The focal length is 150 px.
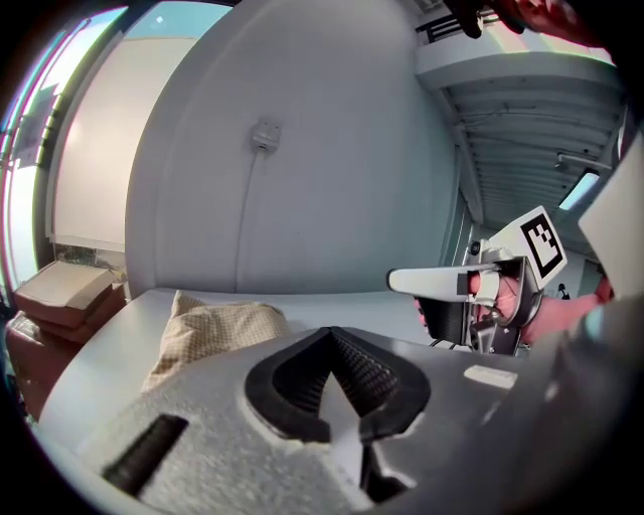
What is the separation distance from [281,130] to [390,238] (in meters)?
0.754

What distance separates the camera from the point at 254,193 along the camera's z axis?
425 mm

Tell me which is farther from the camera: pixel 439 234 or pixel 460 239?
pixel 460 239

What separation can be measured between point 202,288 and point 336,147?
0.696 m

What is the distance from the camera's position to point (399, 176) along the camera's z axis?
0.768 meters

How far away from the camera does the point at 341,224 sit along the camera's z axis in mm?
626

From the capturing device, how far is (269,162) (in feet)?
1.386

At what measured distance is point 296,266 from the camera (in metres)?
0.560

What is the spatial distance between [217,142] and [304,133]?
11.36 inches

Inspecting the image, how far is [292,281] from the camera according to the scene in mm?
563

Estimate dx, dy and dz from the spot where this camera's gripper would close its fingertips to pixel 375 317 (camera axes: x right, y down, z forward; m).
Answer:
(0.151, 0.143, 0.344)

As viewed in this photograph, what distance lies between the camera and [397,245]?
0.903 meters

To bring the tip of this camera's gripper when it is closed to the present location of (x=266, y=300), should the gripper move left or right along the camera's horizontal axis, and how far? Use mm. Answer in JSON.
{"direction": "left", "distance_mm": 190}

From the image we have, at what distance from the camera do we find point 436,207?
1162 mm

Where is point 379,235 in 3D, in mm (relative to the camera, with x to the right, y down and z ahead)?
(287, -108, 779)

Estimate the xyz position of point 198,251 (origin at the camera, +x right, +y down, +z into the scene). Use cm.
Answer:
(-37.5, -1.2, 37.2)

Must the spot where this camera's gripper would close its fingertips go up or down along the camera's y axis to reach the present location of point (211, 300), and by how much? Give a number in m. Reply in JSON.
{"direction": "down", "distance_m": 0.069}

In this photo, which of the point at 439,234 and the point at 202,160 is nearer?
the point at 202,160

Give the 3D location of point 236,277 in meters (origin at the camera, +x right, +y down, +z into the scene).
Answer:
(-0.290, 0.069, 0.452)

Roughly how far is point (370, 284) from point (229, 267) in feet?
2.282

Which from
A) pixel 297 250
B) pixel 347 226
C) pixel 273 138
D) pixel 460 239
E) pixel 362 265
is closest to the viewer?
pixel 273 138

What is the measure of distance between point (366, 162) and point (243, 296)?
2.404 ft

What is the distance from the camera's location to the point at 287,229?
1.678ft

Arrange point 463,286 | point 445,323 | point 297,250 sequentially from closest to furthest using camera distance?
1. point 463,286
2. point 445,323
3. point 297,250

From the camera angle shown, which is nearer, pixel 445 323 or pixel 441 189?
pixel 445 323

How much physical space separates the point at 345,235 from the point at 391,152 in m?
0.548

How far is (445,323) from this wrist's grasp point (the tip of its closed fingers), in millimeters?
129
